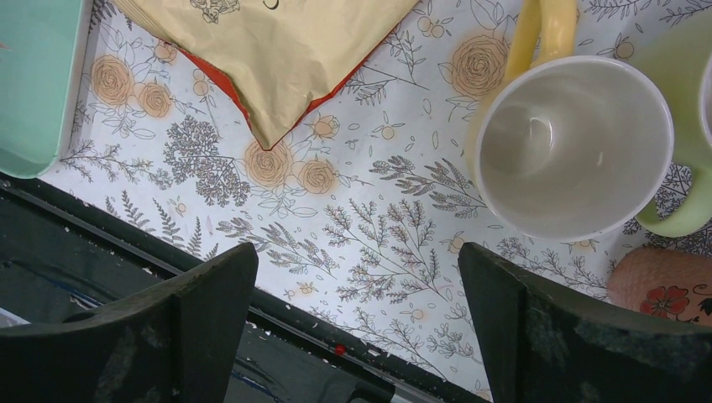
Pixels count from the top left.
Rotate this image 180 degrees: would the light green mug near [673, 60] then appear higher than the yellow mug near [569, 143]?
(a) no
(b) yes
a
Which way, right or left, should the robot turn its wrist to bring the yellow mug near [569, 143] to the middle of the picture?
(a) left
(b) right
b
